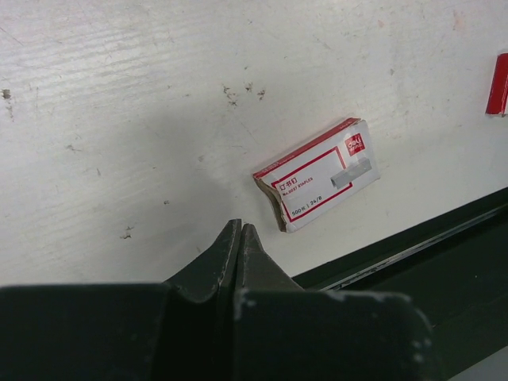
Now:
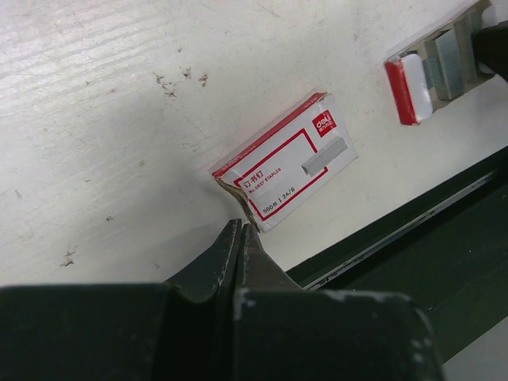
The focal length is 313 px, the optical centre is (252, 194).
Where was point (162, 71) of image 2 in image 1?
[229, 83]
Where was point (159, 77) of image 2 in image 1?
[225, 88]
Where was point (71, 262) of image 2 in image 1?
[129, 236]
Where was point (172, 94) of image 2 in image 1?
[234, 103]
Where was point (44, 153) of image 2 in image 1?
[124, 140]
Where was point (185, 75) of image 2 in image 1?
[247, 88]
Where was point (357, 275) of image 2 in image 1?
[369, 284]
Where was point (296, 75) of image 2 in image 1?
[338, 99]
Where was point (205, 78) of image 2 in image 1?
[262, 93]
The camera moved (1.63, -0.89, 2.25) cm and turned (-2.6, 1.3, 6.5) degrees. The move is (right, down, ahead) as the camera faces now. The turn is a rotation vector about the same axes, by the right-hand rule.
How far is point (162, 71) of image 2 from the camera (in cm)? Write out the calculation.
Same point in image 1: (229, 83)
Lens distortion: small
Without the rotation = (229, 83) rotated by (2.6, -1.3, -6.5) degrees = (208, 70)
Shift in x = 208 - 162 = 46 px
Pixels from centre = 208 - 252 = -44 px
Depth = (focal length * move right - pixels from centre * move ahead) / shift = (313 * 1.63 - (-44) * 2.25) / 46 = (510.19 - (-99)) / 46 = 609.19 / 46 = 13.2 cm
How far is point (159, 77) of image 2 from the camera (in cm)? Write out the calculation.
Same point in image 1: (225, 88)
Lens distortion: small
Without the rotation = (225, 88) rotated by (2.6, -1.3, -6.5) degrees = (204, 76)
Shift in x = 204 - 159 = 45 px
Pixels from centre = 204 - 252 = -48 px
Depth = (focal length * move right - pixels from centre * move ahead) / shift = (313 * 1.63 - (-48) * 2.25) / 45 = (510.19 - (-108)) / 45 = 618.19 / 45 = 13.7 cm
